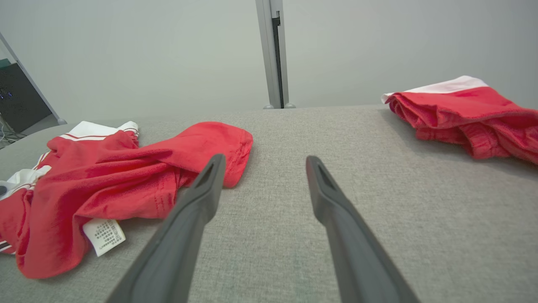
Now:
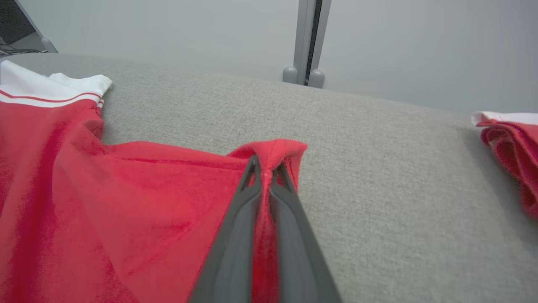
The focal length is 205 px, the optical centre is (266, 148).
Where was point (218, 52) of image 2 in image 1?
[210, 106]
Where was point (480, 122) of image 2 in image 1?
[386, 100]
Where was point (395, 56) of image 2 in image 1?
[343, 82]
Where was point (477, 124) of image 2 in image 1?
[385, 102]
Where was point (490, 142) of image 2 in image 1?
[394, 110]
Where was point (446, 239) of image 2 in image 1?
[364, 158]
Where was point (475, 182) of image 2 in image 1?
[385, 132]
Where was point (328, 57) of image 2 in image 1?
[295, 93]
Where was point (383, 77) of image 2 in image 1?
[340, 100]
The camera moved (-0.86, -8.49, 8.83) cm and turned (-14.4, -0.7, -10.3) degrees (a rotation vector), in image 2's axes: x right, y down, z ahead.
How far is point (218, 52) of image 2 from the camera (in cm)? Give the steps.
Same point in image 1: (210, 106)
Lens distortion: small
Without the rotation = (210, 106) rotated by (14.4, 0.7, 10.3) degrees = (222, 38)
Shift in y = 38 − 52 = -14 px
Pixels from centre = 38 − 148 = -110 px
Depth = (focal length × move down − pixels from centre × move ahead) / shift = (205 × (-8.49) − (-110) × 8.83) / (-14) = (-1740.45 − (-971.3)) / (-14) = -769.15 / (-14) = 54.9 cm
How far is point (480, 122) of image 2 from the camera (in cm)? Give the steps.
Same point in image 1: (386, 100)
Lens distortion: too large to triangulate
Depth ≈ 18.7 cm
